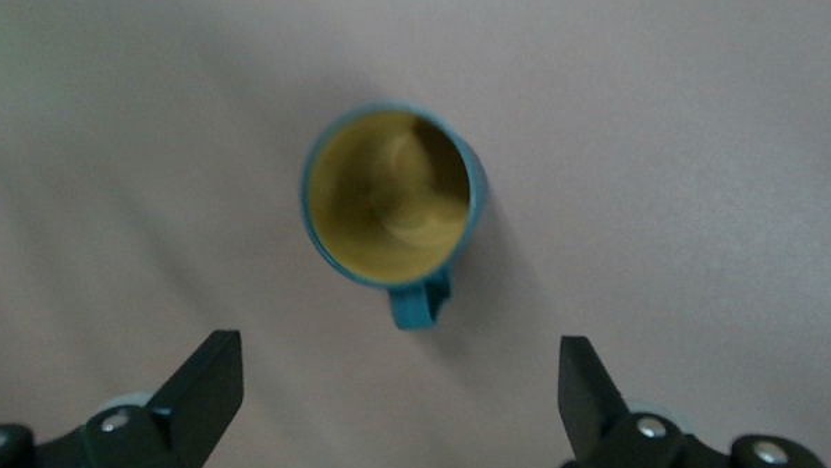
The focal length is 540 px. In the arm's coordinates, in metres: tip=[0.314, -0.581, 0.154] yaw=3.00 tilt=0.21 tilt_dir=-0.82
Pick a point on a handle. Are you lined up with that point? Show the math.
Handle: pixel (418, 304)
Going straight down, the gripper lands at: (463, 273)
Offset right in the picture ≈ -0.011 m
Offset up in the picture ≈ -0.001 m
Picture right, in the arm's axes = (cos(yaw), sin(yaw)) = (cos(3.00), sin(3.00)) = (-0.990, 0.141)
Picture up, in the arm's axes = (-sin(yaw), cos(yaw)) = (-0.141, -0.990)
Move = offset right × picture right + offset up × picture up = -0.011 × (-0.990, 0.141) + (-0.001) × (-0.141, -0.990) = (0.011, -0.001) m
Goal = tip + move = (0.314, -0.581) + (0.011, -0.001) = (0.325, -0.582) m
Distance to move = √(0.011² + (-0.001)²) = 0.011 m
Lined up (within 0.02 m)? 0.011 < 0.02, so yes
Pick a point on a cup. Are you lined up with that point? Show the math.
Cup: pixel (393, 183)
Going straight down, the gripper lands at: (463, 273)
Offset right in the picture ≈ -0.041 m
Offset up in the picture ≈ 0.056 m
Picture right, in the arm's axes = (cos(yaw), sin(yaw)) = (cos(3.00), sin(3.00)) = (-0.990, 0.141)
Picture up, in the arm's axes = (-sin(yaw), cos(yaw)) = (-0.141, -0.990)
Move = offset right × picture right + offset up × picture up = -0.041 × (-0.990, 0.141) + 0.056 × (-0.141, -0.990) = (0.033, -0.061) m
Goal = tip + move = (0.314, -0.581) + (0.033, -0.061) = (0.347, -0.642) m
Distance to move = √(0.033² + (-0.061)²) = 0.069 m
Lined up (within 0.02 m)? 0.069 ≥ 0.02, so no
